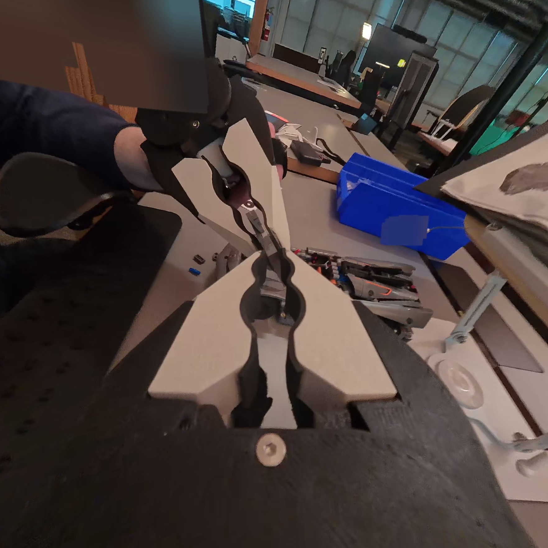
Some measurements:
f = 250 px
Looking at the blue bin near (395, 203) and the surface at (443, 149), the camera sits closer to the blue bin near (395, 203).
In the real scene, the grey car near (376, 287) and the blue bin near (395, 203) are separated by 27.2 cm, point to point.
Out of the table near (314, 203) and the grey car near (376, 287), the one further from the camera is the table.
